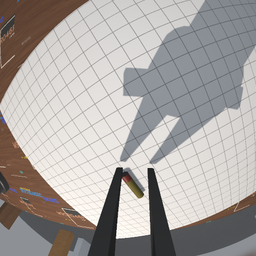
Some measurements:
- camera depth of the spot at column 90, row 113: 14 centimetres
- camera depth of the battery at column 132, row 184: 15 centimetres
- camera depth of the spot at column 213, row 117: 12 centimetres
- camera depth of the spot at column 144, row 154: 14 centimetres
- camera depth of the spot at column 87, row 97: 13 centimetres
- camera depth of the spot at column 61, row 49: 11 centimetres
